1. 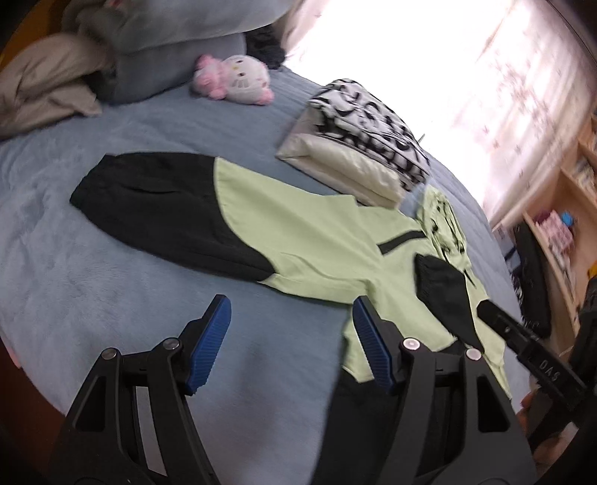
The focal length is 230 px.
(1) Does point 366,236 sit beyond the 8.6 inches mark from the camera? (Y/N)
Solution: Y
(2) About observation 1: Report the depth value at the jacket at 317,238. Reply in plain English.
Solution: Roughly 13.1 inches from the viewpoint.
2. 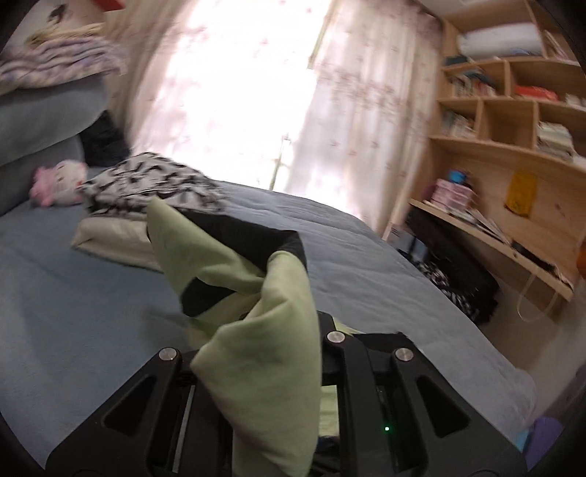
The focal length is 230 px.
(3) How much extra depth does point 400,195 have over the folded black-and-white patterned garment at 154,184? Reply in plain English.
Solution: The gap is 46.3 inches.
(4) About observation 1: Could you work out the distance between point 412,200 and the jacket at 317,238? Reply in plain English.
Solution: They're about 16.3 inches apart.
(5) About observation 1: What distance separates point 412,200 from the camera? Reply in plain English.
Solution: Around 23.5 inches.
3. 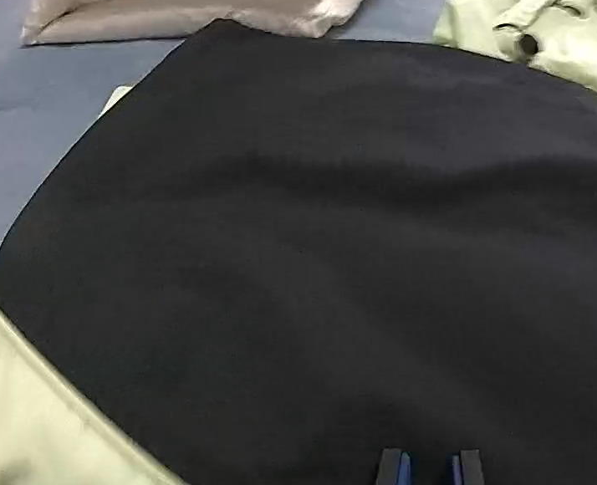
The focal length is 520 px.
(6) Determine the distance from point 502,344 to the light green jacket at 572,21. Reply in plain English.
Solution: Around 14.4 inches.
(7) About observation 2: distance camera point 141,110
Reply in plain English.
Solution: Around 48.2 inches.
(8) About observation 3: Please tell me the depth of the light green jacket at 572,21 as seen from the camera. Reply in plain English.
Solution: I'd say 14.7 inches.
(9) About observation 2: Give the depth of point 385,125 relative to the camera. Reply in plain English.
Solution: Point 385,125 sits about 59.4 inches away.
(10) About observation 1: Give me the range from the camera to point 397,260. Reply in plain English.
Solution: The depth is 15.2 inches.
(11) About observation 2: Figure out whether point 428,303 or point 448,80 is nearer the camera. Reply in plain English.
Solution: Should be point 428,303.
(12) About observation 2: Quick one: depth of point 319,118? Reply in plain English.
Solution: Approximately 57.6 inches.
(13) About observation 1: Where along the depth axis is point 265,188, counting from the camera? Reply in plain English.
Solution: About 13.9 inches from the camera.
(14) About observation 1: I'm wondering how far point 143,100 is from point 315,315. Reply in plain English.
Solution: It comes to 23.6 inches.
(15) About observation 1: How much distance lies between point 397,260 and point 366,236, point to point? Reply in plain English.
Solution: About 3.2 inches, straight-line.
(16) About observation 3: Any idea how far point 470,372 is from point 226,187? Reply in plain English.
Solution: Best guess: 4.3 inches.
